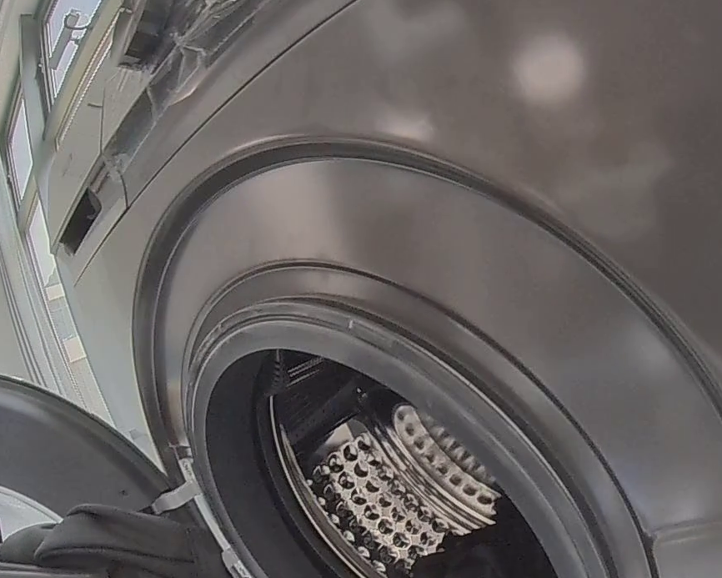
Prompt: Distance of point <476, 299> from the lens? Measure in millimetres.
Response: 142mm

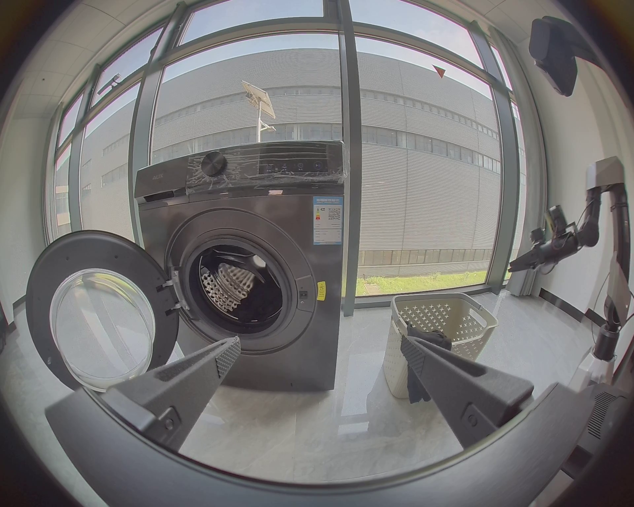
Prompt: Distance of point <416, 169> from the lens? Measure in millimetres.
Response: 924mm

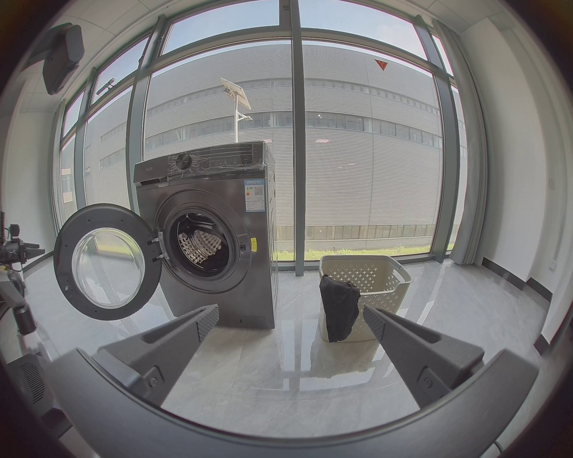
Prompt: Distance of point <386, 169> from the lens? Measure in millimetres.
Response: 1059mm

